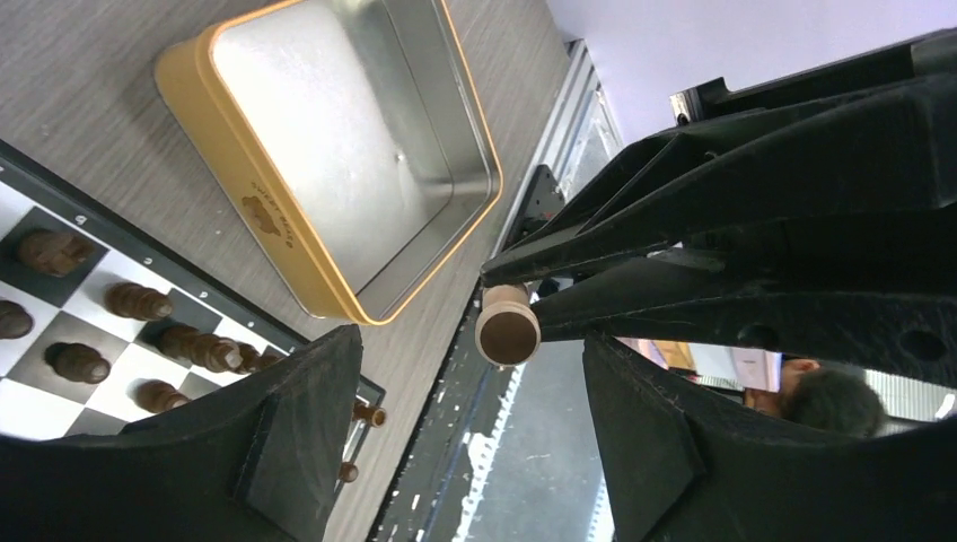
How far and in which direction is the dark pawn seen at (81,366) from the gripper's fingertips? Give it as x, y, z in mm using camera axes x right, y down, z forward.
(-162, 21, 51)
